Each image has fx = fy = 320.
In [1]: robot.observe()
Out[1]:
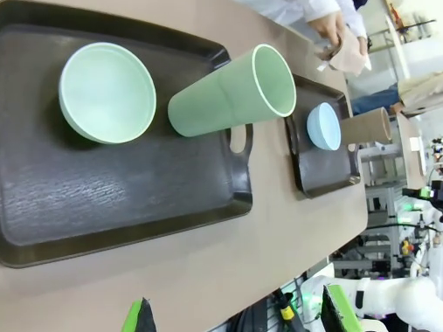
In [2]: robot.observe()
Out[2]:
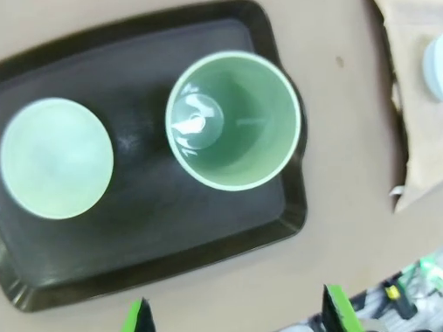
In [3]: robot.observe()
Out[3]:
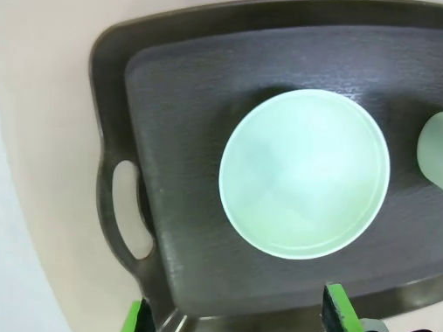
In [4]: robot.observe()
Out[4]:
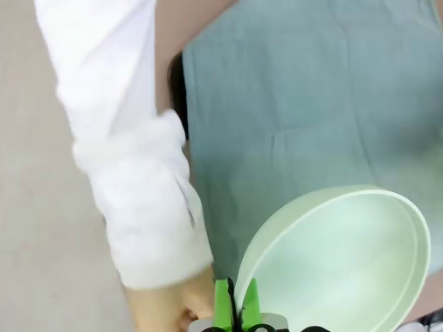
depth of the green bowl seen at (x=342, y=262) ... 6.5 inches.
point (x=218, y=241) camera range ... 15.1 inches.
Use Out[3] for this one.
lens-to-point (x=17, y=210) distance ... 10.5 inches.
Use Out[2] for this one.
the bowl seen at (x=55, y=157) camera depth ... 12.3 inches.
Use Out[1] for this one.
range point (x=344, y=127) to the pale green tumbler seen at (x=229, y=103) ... 22.1 inches.
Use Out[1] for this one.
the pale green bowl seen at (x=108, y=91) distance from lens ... 14.2 inches.
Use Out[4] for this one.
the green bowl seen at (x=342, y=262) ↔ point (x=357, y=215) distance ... 1.2 inches.
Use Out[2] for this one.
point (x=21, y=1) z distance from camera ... 11.2 inches.
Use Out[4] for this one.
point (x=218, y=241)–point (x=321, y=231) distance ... 9.5 inches.
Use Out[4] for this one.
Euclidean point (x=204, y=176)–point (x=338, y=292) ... 9.2 inches.
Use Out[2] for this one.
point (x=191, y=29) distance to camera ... 13.1 inches.
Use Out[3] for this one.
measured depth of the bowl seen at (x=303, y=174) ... 9.6 inches.
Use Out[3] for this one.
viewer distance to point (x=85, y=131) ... 9.8 inches.
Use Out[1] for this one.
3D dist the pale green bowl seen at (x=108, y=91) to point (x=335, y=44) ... 20.9 inches.
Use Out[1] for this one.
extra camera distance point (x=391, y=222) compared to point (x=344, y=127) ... 53.3 inches.
